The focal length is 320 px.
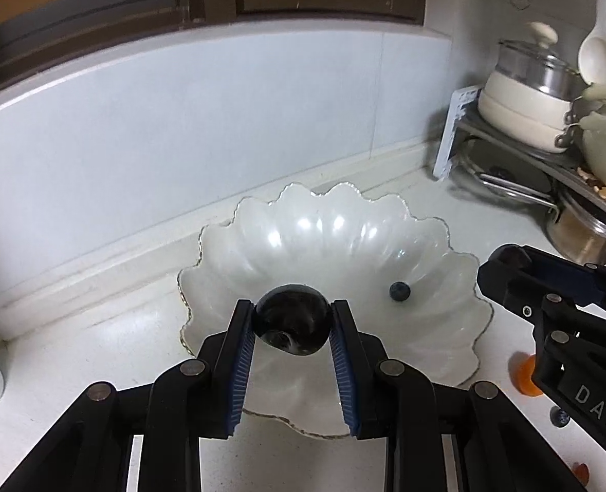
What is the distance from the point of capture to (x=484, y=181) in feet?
1.289

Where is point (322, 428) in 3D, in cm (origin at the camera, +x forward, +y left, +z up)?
(18.3, -1.4, -12.0)

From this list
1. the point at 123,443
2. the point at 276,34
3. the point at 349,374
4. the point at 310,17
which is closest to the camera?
the point at 123,443

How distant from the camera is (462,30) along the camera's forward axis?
40.4 centimetres

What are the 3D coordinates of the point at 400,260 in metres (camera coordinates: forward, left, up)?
(0.346, -0.110, -0.017)

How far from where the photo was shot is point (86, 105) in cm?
20.4

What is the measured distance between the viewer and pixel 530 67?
0.301m

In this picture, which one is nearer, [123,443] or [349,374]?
[123,443]

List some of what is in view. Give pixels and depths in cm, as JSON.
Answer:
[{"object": "single blueberry", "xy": [399, 291], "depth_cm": 31.8}, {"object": "dark plum", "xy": [291, 320], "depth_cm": 11.0}, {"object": "scalloped white dish", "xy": [331, 239], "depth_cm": 37.1}, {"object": "corner rack", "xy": [552, 167], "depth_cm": 33.1}]

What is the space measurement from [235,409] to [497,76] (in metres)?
0.514

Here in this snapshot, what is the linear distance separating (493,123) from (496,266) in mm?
378

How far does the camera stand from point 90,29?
0.242 meters

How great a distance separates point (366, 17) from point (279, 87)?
21.7 cm

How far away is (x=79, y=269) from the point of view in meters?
0.289

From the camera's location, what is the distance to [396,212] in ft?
1.161

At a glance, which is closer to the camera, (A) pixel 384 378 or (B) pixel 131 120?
(A) pixel 384 378

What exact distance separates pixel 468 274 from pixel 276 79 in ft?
0.922

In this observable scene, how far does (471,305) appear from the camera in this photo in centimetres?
26.3
